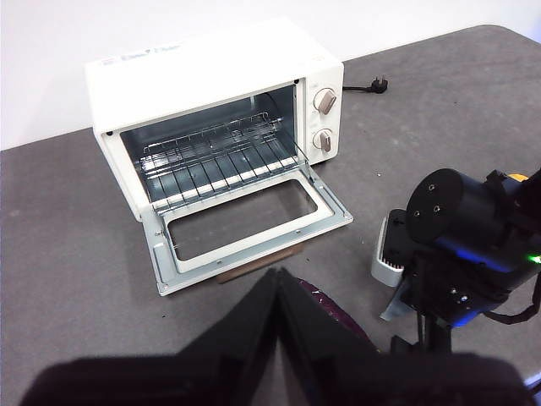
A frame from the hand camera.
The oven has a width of 13.9 inches.
